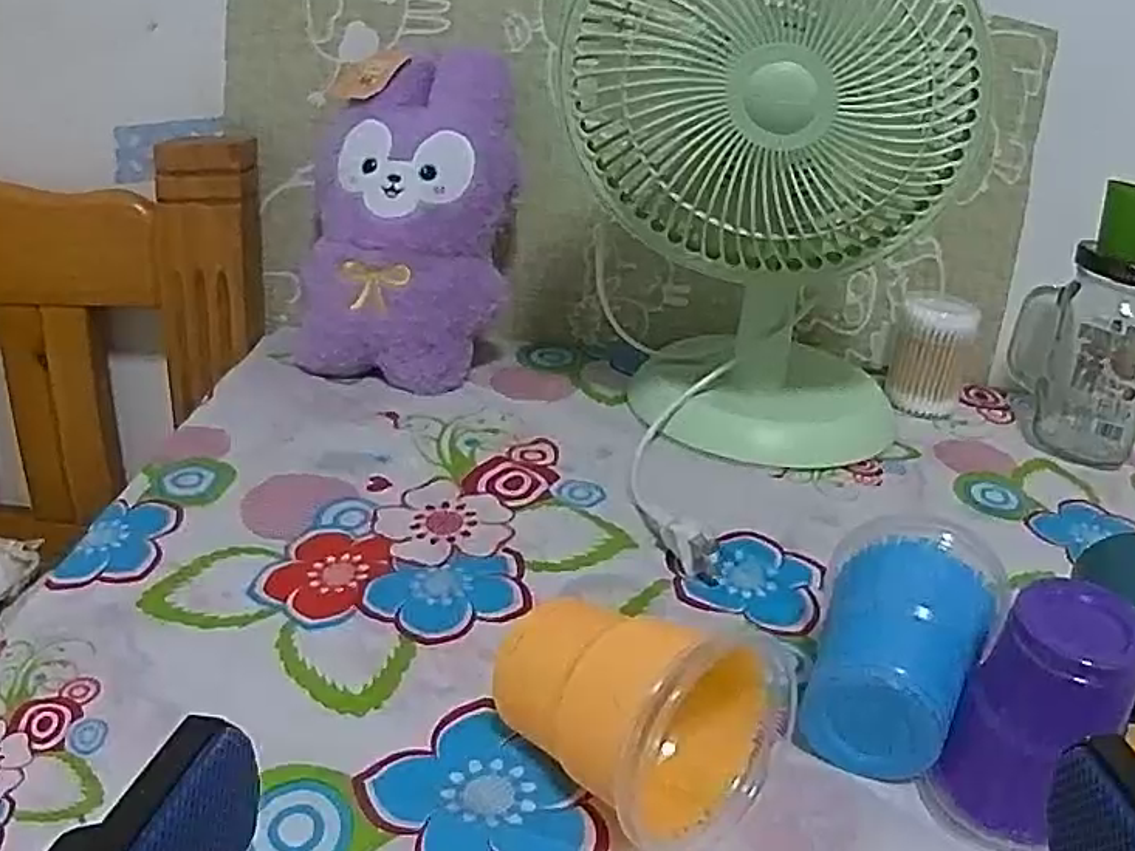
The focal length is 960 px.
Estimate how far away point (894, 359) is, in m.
0.652
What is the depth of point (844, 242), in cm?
48.0
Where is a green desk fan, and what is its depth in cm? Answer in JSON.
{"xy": [776, 53], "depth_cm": 41.6}
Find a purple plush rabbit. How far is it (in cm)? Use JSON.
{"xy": [415, 164], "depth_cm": 56.4}
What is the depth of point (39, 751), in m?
0.281
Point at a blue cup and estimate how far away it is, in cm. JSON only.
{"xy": [914, 590], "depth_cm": 33.3}
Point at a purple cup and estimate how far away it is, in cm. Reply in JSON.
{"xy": [1061, 673], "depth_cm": 27.4}
